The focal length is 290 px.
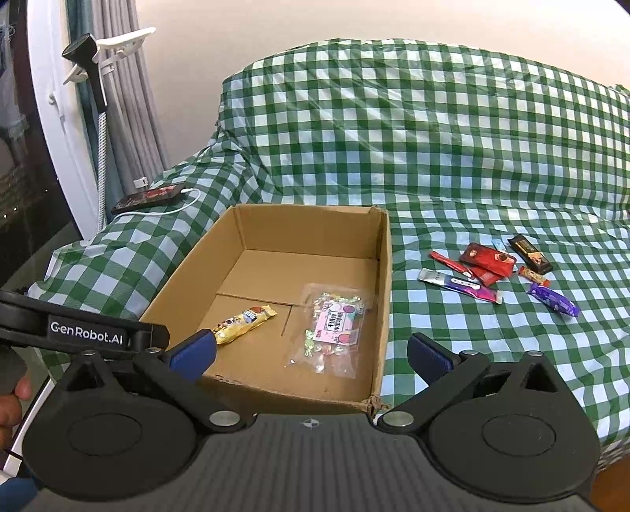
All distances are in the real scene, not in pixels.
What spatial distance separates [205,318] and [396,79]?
0.68 meters

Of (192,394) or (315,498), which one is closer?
(315,498)

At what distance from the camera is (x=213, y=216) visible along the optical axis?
0.57m

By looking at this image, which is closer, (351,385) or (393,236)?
(351,385)

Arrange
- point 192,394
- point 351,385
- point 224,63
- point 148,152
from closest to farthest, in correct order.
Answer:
point 192,394
point 351,385
point 224,63
point 148,152

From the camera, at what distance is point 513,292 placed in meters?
0.45

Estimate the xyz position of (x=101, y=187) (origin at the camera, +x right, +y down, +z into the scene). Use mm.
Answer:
(-619, -223, 681)

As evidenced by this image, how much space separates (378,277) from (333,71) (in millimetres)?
531

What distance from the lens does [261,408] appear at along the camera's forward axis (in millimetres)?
248

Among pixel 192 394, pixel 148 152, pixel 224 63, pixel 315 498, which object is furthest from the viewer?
pixel 148 152

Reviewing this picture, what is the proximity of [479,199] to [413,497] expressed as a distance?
79.5 centimetres

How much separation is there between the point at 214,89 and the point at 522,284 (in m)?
1.04

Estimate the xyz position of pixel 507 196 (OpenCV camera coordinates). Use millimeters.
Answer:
(527, -181, 653)

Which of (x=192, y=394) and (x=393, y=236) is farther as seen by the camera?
(x=393, y=236)

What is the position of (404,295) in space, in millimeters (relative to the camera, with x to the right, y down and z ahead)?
(157, 54, 481)

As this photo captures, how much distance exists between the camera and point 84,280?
1.069ft

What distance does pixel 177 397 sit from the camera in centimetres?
6.3

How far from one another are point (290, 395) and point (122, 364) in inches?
6.70

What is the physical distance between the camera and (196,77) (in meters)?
0.82

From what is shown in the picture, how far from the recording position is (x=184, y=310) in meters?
0.39

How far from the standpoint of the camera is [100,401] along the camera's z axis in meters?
0.05

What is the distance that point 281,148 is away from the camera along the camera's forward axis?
732mm

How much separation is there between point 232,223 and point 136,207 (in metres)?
0.20
